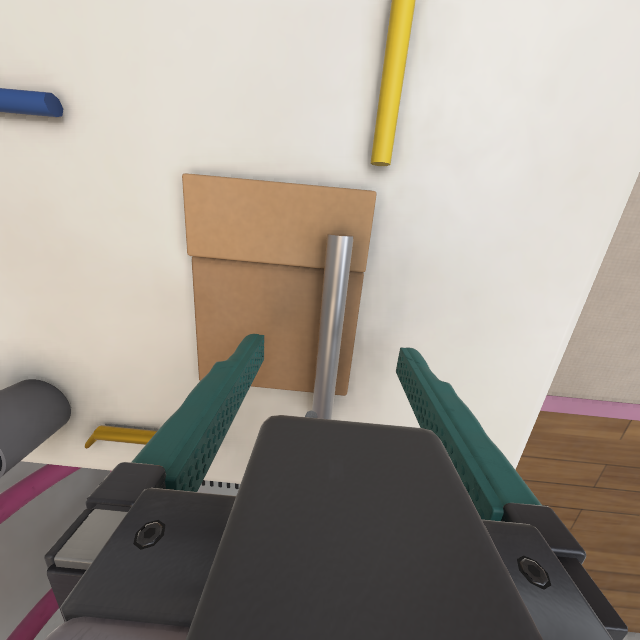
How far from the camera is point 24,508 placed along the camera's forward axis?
74.5 cm

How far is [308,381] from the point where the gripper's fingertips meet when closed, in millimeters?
58

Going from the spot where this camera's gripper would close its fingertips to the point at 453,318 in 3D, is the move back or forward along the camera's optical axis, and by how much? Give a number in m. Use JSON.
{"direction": "forward", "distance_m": 0.033}

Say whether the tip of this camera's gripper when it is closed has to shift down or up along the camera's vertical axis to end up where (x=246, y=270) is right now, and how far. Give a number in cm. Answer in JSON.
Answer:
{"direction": "up", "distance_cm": 5.4}

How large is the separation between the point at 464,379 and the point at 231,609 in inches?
8.96

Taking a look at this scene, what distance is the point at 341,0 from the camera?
5.75 inches

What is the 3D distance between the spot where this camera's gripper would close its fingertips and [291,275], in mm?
61

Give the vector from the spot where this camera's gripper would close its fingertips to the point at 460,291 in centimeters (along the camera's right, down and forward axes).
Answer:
(9.2, -4.0, 2.6)

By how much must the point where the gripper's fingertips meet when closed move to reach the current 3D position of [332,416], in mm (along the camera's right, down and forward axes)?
(4, 61, 64)

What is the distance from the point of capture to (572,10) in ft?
0.47

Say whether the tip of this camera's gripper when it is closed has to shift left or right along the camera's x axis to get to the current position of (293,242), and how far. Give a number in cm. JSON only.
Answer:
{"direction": "left", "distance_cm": 2.4}

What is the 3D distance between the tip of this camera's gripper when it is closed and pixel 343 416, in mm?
89

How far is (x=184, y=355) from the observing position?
21.9cm

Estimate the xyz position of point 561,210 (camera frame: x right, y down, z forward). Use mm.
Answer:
(153, -69, 174)

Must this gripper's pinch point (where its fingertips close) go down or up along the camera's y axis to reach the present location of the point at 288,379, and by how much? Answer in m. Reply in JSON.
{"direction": "down", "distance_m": 0.026}

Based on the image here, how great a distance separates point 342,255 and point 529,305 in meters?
0.14

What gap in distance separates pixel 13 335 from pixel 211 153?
0.711 ft

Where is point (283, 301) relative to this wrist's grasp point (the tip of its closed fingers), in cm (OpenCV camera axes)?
(-3.3, -3.3, 2.8)

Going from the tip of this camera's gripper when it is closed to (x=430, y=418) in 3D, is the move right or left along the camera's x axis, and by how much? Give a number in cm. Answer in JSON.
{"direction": "right", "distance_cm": 3.8}

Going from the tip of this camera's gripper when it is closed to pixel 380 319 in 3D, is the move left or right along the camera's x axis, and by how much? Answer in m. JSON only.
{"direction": "right", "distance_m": 0.038}
